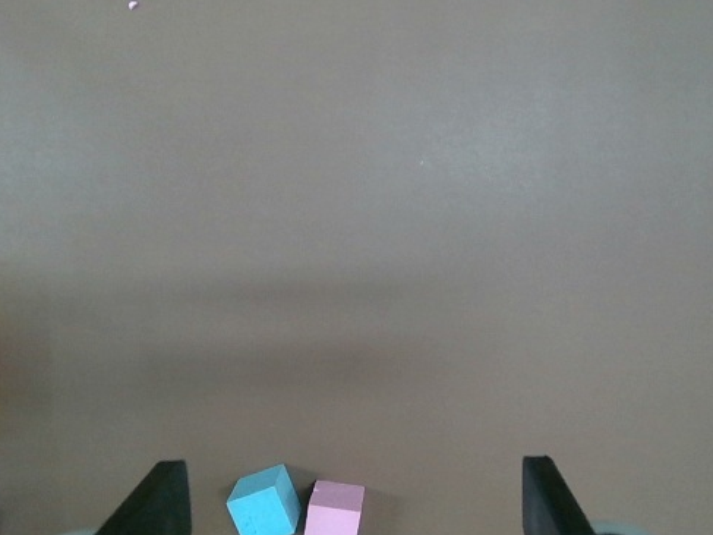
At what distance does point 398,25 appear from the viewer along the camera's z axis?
0.62 meters

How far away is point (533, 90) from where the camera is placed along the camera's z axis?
61.4 cm

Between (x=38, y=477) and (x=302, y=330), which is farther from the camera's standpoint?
(x=38, y=477)

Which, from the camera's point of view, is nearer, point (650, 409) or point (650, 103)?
point (650, 103)

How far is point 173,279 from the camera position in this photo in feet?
2.23

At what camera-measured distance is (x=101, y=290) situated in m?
0.69

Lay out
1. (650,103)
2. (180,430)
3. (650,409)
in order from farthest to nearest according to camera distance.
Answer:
1. (180,430)
2. (650,409)
3. (650,103)

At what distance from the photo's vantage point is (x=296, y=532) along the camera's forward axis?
0.70 metres

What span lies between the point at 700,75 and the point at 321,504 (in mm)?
637

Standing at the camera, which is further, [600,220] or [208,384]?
[208,384]

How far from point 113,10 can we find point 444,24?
0.37 meters

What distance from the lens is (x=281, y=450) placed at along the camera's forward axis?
0.69 metres

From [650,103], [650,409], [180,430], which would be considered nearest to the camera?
[650,103]

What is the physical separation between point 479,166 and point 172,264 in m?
0.37

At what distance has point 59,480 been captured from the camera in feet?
2.37

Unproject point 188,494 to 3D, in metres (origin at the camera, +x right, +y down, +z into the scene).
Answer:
(-0.046, 0.062, 0.159)

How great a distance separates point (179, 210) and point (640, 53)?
21.60 inches

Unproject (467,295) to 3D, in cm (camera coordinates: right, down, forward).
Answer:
(12.9, 3.2, 64.8)

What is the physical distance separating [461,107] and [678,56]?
24.5 cm

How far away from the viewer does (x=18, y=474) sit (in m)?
0.73

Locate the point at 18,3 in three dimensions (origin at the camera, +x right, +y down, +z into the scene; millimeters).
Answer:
(-380, -297, 654)

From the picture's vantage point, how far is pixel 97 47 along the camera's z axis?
652 millimetres

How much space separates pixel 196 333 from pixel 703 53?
657 millimetres
